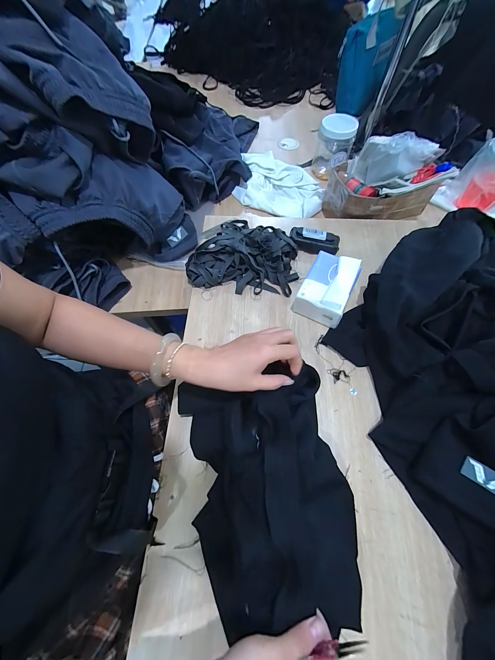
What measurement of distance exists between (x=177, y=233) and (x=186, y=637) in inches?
26.74

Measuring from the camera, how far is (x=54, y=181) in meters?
0.396

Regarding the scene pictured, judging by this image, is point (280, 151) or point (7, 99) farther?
point (280, 151)

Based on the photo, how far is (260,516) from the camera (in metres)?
0.312

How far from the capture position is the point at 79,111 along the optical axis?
0.383 metres

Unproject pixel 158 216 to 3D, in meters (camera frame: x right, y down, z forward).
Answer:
(-0.182, -0.230, 0.504)

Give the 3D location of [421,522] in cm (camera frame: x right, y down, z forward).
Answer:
(23.7, 26.2, 33.7)

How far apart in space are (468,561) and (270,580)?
0.250m

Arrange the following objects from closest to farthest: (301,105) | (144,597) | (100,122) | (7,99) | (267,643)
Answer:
(267,643)
(144,597)
(7,99)
(100,122)
(301,105)

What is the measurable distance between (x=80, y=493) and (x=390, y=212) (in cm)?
75.6

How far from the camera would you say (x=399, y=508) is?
1.129 ft

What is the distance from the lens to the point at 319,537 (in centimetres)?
29.7

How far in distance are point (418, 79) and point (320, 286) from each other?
658 mm

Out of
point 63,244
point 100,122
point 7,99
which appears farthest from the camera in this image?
point 63,244

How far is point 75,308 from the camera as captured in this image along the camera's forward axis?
0.324 m

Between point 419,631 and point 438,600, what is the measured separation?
1.65 inches

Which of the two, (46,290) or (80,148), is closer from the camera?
(46,290)

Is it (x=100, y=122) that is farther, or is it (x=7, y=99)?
(x=100, y=122)

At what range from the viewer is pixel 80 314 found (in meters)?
0.317

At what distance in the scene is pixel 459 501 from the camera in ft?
1.030

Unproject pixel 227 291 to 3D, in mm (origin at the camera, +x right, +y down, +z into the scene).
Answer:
(-41, -78, 501)

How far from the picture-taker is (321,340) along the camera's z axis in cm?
45.1

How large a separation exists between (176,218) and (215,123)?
400mm
